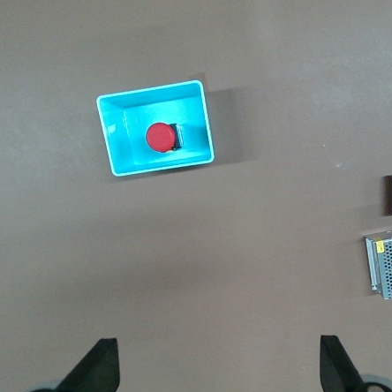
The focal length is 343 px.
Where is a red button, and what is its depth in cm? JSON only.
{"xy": [161, 136], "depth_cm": 45.0}
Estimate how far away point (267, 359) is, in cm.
60.7
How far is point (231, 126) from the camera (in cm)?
52.2
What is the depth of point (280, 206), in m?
0.547
